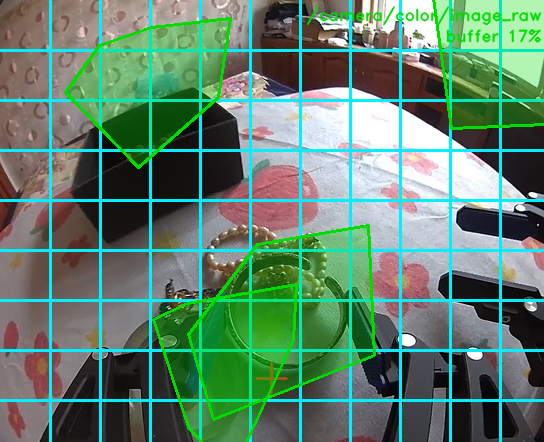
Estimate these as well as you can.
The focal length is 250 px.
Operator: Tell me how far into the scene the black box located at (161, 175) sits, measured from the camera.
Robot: Roughly 15.7 centimeters
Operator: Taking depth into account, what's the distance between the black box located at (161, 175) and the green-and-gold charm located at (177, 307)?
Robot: Roughly 9.0 centimeters
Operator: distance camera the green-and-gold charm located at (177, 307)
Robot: Roughly 11.9 centimeters
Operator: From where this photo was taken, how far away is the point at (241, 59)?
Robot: Roughly 181.9 centimeters
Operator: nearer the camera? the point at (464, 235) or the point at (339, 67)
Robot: The point at (464, 235)
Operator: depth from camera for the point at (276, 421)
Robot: Roughly 8.6 centimeters
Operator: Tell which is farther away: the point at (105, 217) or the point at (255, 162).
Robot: The point at (255, 162)
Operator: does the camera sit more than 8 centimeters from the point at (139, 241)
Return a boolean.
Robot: True
